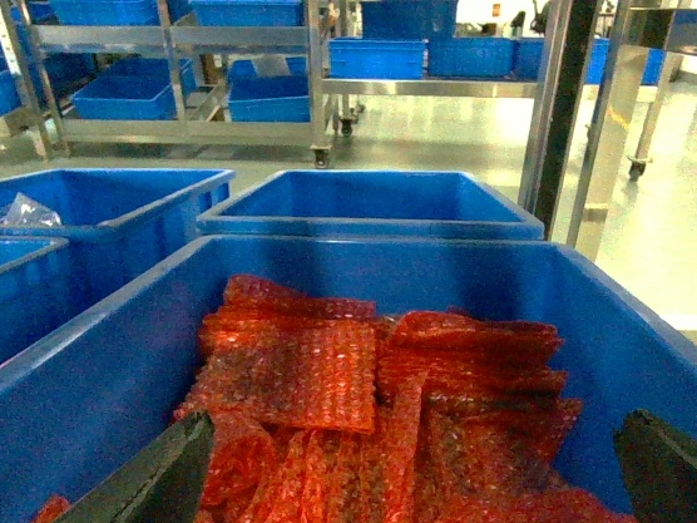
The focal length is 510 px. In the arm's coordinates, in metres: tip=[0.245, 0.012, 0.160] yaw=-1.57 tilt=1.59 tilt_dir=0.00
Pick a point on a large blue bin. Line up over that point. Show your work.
Large blue bin: at (69, 410)
Spot straight below the gripper: below the picture
Offset right in the picture: about -0.167 m
Offset up in the picture: about 0.125 m
Picture right, in the arm's axes = (cos(yaw), sin(yaw)) = (cos(-1.57), sin(-1.57)) = (0.001, -1.000)
Picture up, in the arm's axes = (-sin(yaw), cos(yaw)) = (1.000, 0.001)
Move = offset right * picture right + offset up * picture up = -0.167 * (0.001, -1.000) + 0.125 * (1.000, 0.001) = (0.125, 0.167) m
New position = tip + move = (0.245, 0.012) + (0.125, 0.167) = (0.370, 0.179) m
Distance to move = sqrt(0.125^2 + 0.167^2) = 0.209 m
Lined up before the move (within 0.02 m)? 0.209 >= 0.02, so no
